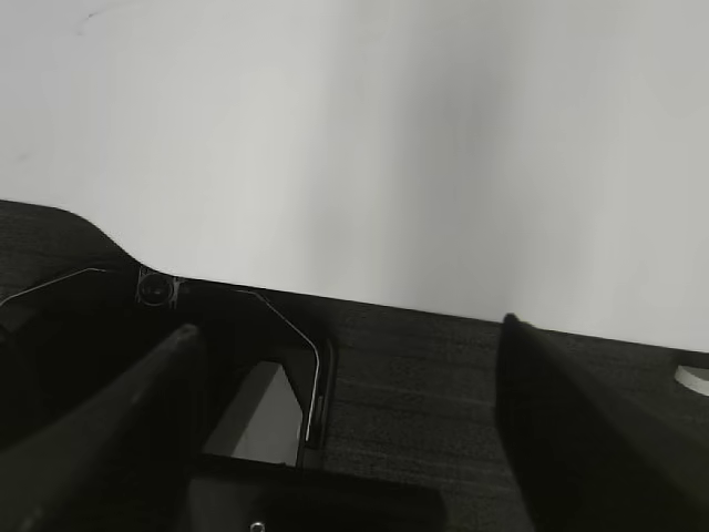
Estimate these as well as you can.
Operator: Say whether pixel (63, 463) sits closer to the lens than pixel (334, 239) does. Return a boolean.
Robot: True
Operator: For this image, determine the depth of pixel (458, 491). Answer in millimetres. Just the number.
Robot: 1114
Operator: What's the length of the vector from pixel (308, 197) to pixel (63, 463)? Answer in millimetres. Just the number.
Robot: 213
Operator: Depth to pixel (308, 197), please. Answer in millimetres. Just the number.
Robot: 277
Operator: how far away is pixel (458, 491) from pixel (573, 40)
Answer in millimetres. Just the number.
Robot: 1040
